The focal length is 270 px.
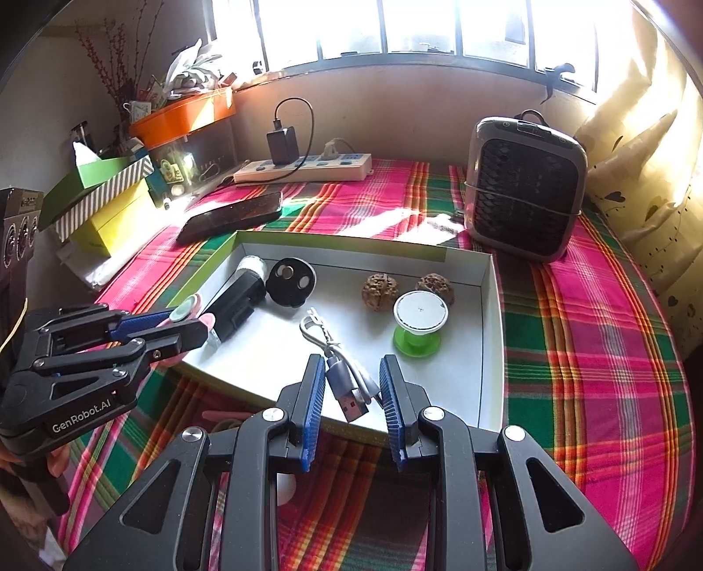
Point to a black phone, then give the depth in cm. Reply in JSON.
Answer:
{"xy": [233, 215], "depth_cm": 33.8}

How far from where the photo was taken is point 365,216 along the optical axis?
0.310 m

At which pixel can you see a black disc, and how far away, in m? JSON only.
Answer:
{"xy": [291, 280], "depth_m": 0.217}

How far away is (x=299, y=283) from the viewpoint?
0.703 ft

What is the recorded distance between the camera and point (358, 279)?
233 mm

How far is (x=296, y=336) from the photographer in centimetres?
19.8

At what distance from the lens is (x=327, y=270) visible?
0.246 meters

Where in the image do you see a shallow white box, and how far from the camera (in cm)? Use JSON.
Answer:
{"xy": [490, 333], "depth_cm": 16.1}

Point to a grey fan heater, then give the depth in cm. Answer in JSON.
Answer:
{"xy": [524, 193], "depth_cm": 19.0}

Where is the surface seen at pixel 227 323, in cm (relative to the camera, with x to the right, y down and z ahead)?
(-9.4, 2.2, 19.3)

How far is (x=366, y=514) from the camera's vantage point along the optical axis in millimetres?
110

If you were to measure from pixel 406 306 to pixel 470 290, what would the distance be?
79mm

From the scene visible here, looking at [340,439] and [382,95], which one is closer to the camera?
[340,439]

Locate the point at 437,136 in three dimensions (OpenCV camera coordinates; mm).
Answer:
(167, -298, 431)

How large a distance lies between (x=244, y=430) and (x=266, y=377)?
11.0cm

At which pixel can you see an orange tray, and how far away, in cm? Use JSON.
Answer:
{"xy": [180, 116], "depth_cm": 37.3}

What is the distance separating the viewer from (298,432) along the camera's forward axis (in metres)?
0.073

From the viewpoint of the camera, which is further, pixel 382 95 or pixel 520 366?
pixel 382 95

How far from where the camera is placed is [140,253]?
0.334 meters

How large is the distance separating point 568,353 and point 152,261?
0.488 metres

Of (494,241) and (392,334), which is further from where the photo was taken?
(494,241)

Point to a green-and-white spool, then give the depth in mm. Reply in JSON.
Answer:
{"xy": [417, 324], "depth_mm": 156}

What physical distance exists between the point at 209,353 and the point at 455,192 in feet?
1.208
